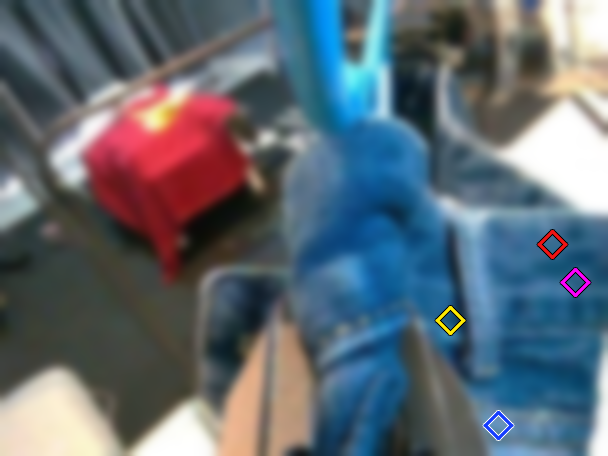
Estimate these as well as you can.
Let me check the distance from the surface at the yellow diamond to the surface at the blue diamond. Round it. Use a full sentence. The distance of the surface at the yellow diamond from the surface at the blue diamond is about 3 cm.
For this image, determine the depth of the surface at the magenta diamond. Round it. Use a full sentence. Seen from the camera, the surface at the magenta diamond lies at a depth of 13 cm.
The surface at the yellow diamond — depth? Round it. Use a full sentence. The camera is separated from the surface at the yellow diamond by 12 cm.
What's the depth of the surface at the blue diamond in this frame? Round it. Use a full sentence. The picture puts the surface at the blue diamond at a depth of 12 cm.
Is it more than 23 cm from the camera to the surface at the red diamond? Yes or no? No
